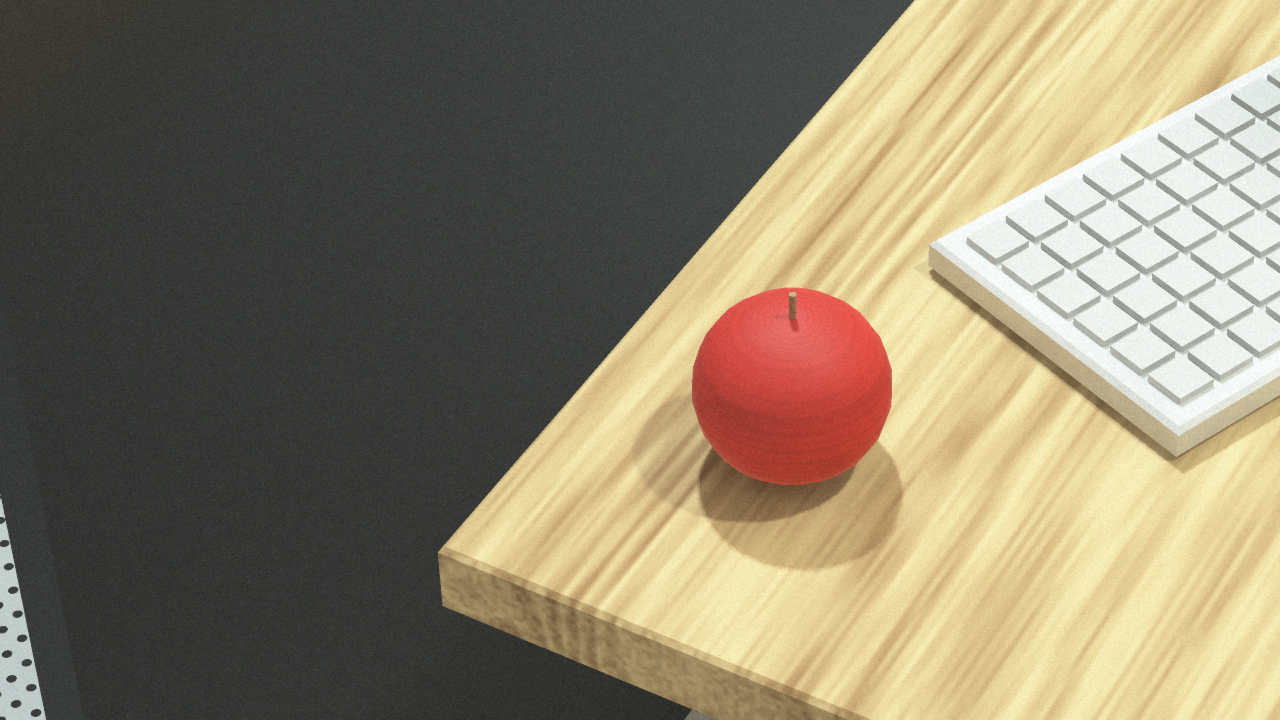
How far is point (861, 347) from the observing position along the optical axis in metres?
1.193

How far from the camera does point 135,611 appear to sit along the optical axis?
4.542 ft

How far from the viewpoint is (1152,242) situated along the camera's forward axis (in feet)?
4.226

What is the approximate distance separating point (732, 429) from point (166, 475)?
279mm

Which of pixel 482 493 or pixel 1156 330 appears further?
pixel 482 493

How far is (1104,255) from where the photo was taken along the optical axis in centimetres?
128.3

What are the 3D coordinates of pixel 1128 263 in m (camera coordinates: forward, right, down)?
(1.284, 0.176, -0.035)

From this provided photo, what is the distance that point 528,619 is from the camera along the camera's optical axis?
3.949 feet

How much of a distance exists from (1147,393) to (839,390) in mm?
120

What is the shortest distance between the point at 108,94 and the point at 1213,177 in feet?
1.328

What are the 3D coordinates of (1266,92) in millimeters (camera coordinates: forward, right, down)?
(1351, 237, -101)

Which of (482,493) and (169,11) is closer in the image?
(169,11)

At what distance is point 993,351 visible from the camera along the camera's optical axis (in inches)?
50.08

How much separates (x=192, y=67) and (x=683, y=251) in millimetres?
491

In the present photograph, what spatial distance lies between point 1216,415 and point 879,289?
0.139 meters

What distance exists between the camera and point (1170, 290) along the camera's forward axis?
50.04 inches

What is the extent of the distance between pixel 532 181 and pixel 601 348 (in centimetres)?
14.8

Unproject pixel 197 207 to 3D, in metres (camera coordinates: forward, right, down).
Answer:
(1.326, -0.164, -0.057)

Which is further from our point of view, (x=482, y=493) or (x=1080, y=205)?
(x=482, y=493)

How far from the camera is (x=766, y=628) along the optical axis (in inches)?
46.24

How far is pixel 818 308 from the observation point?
119.8 centimetres
